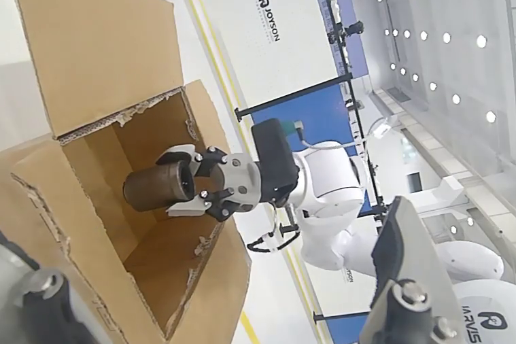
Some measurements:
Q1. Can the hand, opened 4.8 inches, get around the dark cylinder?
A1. yes

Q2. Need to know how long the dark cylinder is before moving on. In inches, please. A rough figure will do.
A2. 3 inches

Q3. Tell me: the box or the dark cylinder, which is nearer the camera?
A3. the dark cylinder

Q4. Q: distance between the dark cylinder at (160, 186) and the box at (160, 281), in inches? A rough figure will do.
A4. 6 inches

